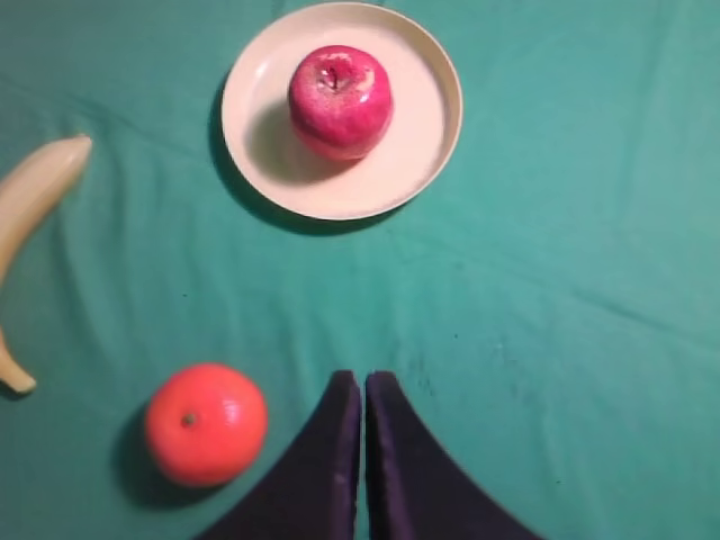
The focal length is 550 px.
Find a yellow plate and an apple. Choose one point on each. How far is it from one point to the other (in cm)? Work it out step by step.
Yellow plate: pixel (419, 143), depth ~ 44.0 cm
Apple: pixel (340, 101), depth ~ 36.5 cm
Gap in the image plane ~ 6.1 cm
Depth gap = 44.0 - 36.5 = 7.5 cm
Total distance = sqrt(gap in the image plane**2 + depth gap**2) = sqrt(6.1**2 + 7.5**2) = 9.7 cm
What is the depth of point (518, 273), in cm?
41.5
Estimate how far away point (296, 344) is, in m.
0.394
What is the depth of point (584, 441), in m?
0.380
